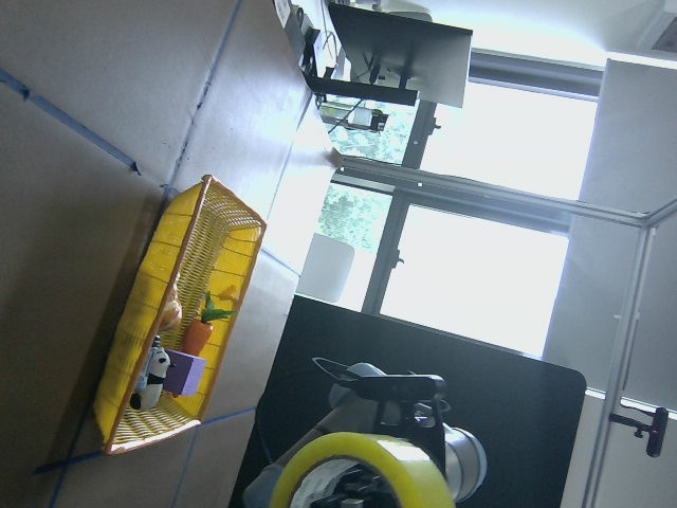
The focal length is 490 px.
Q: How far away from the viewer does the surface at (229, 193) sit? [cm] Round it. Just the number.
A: 84
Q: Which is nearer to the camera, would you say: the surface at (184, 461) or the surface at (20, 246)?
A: surface at (20, 246)
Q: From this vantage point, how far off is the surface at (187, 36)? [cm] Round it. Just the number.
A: 76
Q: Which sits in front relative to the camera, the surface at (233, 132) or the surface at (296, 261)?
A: surface at (233, 132)
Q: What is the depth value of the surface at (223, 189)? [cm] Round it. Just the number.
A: 82
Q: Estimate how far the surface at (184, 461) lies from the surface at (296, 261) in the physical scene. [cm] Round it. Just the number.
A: 62
